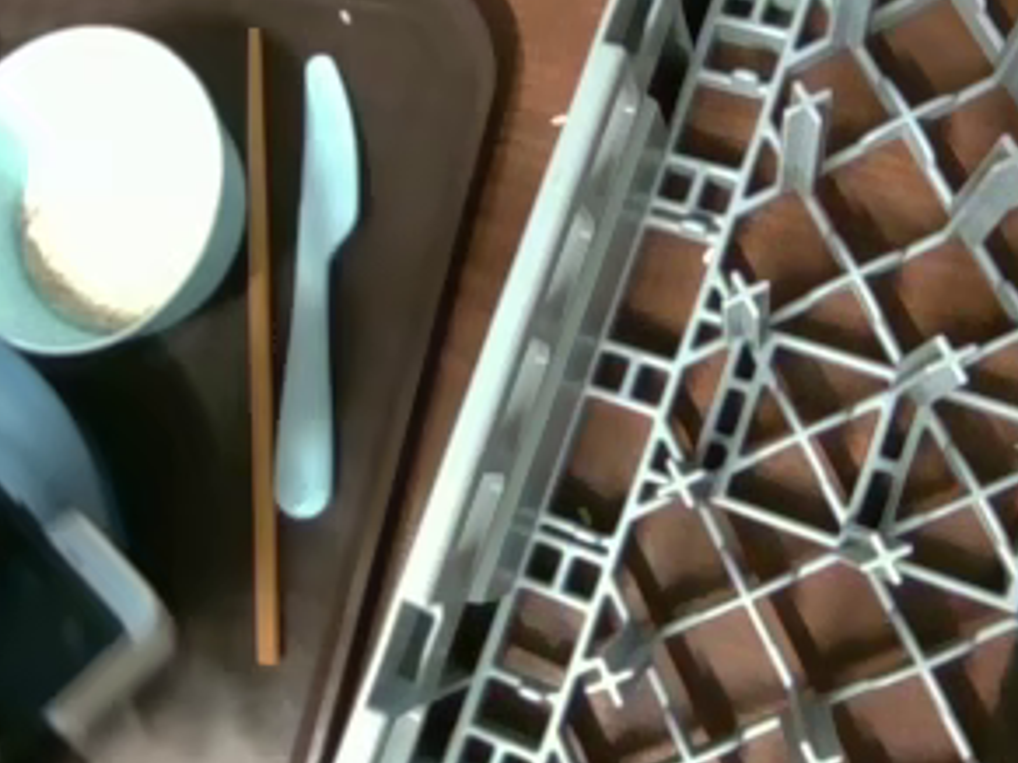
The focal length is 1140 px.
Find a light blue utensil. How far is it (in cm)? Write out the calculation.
Location: (327, 127)
Opposite edges: (303, 517), (338, 66)
Apparent size = sqrt((338 - 303)**2 + (517 - 66)**2) = 452 px
Physical size ~ 16.9 cm
Distance = focal length * physical size / apparent size = 1140 * 16.9 / 452 = 42.6 cm
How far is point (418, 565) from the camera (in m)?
0.300
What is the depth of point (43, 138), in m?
0.440
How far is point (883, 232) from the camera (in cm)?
37.0
